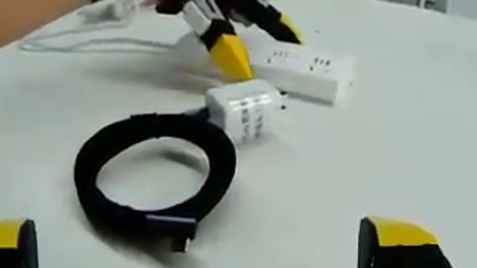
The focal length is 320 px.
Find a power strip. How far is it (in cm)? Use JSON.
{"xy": [308, 72], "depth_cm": 28.6}
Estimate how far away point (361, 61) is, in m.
0.39
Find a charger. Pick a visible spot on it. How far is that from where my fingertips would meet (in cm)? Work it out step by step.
Where the fingertips would meet: at (225, 217), depth ≈ 12.8 cm
Charger: at (245, 109), depth ≈ 21.3 cm
Forward = object depth - fingertip depth = 21.3 - 12.8 = 8.5 cm
Right of the fingertips ≈ 2.0 cm
Down from the fingertips ≈ -4.2 cm
Straight-line distance = sqrt(forward^2 + right^2 + down^2) = sqrt(8.5^2 + 2.0^2 + (-4.2)^2) = 9.7 cm
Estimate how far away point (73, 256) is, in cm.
14.3
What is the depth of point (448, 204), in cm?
15.0
